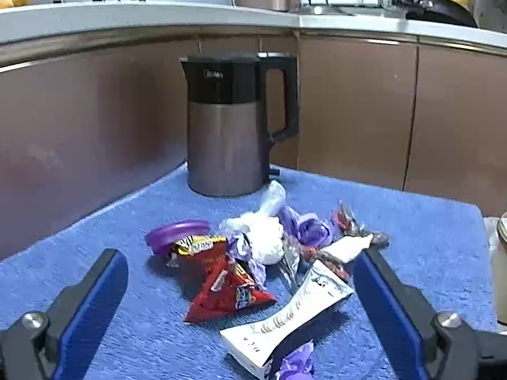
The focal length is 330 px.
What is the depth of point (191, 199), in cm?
57.8
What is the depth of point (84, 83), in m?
0.480
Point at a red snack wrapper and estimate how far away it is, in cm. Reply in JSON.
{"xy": [229, 288], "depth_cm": 30.7}
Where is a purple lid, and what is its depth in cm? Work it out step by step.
Position in the image: (159, 239)
Edges: (149, 247), (202, 220)
Apparent size = √((202 − 149)² + (247 − 220)²) = 59 px
Real size ≈ 7.2 cm
Distance from the camera = focal length × real size / apparent size = 330 × 7.2 / 59 = 40.3 cm
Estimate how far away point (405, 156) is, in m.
1.121
